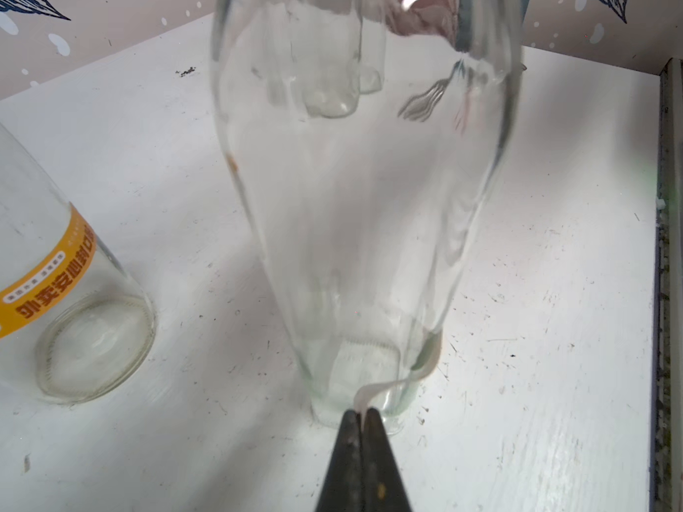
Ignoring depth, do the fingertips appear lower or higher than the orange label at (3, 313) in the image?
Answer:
lower
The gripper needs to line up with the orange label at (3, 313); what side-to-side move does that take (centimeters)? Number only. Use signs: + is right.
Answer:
-14.2
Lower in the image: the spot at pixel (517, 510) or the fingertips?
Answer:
the spot at pixel (517, 510)
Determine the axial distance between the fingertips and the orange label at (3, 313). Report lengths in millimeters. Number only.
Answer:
43
